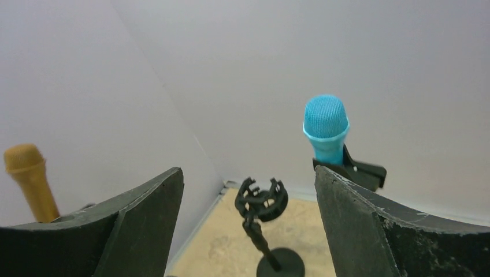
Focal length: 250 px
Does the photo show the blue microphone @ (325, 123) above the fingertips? Yes.
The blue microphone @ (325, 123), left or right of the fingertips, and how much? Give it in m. Best guess: 0.080 m to the right.
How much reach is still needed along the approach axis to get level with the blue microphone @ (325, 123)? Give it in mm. Close to 106 mm.
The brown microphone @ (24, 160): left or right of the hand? Hmm, left.
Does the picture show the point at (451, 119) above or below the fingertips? The point at (451, 119) appears above the fingertips in the picture.
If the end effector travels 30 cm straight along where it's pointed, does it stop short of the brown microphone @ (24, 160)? No
